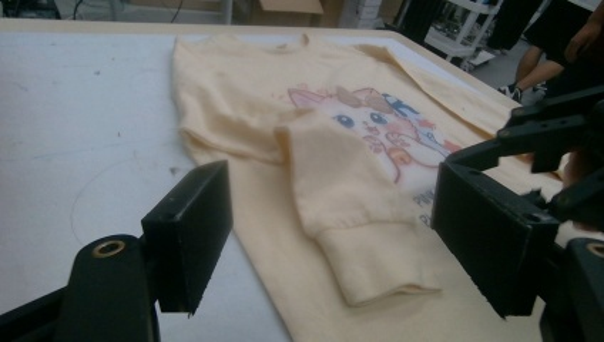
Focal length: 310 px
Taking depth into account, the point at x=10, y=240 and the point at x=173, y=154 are 4.1 inches apart.
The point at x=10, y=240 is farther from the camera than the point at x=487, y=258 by 3.3 inches.
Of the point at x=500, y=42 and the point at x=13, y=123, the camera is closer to the point at x=13, y=123.
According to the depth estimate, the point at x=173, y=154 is 9.3 inches from the camera.
